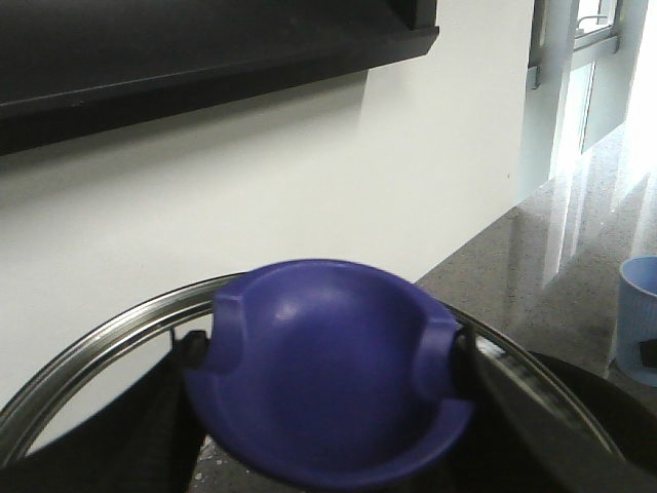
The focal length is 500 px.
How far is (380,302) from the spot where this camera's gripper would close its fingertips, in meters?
0.020

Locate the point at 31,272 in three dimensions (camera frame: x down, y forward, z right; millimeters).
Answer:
(27, 297, -173)

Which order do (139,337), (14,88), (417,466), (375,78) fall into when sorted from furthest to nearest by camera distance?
(375,78)
(14,88)
(139,337)
(417,466)

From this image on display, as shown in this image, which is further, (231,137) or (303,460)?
(231,137)

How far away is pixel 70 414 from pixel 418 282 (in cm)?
44.0

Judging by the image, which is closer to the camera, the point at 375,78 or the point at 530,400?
the point at 530,400

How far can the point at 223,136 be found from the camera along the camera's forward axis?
378 mm

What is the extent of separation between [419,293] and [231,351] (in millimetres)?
45

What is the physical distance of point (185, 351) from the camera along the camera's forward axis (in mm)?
98

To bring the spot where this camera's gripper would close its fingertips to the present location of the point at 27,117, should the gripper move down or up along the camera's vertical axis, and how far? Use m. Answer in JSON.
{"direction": "up", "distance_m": 0.079}

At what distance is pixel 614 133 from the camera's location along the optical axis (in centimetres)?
121.2

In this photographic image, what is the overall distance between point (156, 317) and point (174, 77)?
14.8 cm

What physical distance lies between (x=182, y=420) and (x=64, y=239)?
0.835 ft

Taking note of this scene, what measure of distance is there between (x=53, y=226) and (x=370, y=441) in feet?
0.889

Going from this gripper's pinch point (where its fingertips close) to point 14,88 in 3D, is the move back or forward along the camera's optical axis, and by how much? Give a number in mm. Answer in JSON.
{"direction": "forward", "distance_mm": 101}

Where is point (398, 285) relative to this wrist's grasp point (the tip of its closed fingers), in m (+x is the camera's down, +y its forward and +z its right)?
(-0.019, 0.004, 0.017)

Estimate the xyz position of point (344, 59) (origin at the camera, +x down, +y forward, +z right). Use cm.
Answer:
(-12.0, 36.4, 1.1)

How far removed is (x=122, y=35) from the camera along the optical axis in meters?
0.256

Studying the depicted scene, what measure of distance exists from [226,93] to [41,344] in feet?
0.621

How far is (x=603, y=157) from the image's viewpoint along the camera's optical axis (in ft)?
3.477

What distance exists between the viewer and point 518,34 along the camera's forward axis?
0.699 meters

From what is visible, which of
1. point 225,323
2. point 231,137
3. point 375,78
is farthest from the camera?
point 375,78

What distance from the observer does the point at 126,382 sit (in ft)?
1.193

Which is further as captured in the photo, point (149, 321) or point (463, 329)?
point (149, 321)

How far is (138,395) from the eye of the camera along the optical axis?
0.082 m

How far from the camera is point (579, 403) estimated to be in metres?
0.167

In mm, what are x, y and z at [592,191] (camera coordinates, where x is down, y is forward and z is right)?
(-61, 905, 467)
